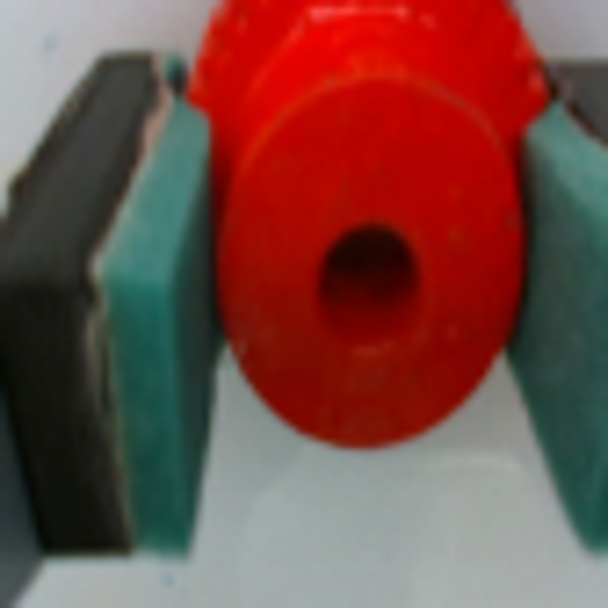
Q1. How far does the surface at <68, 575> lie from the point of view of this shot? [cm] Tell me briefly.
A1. 28.1cm or so.

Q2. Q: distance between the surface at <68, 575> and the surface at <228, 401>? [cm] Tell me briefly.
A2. roughly 15.2cm

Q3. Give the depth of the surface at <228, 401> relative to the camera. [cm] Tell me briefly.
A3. About 25.8cm from the camera.

